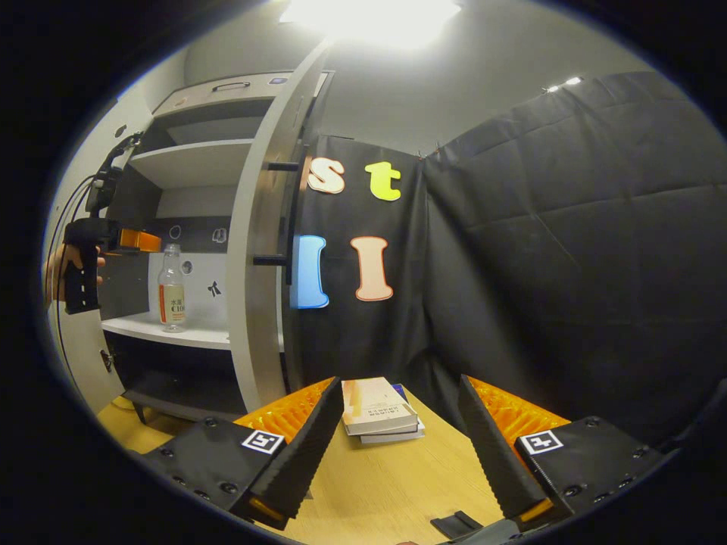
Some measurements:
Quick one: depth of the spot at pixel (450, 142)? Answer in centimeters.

Close to 102.4 centimeters.

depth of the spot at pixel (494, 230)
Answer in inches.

It's roughly 30.6 inches from the lens.

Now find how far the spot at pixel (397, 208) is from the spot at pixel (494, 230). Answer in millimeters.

514 millimeters or so.

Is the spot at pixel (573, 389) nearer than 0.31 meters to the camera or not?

no

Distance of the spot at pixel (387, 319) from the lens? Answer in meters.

Depth: 1.022 meters.

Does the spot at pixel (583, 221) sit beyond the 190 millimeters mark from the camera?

yes

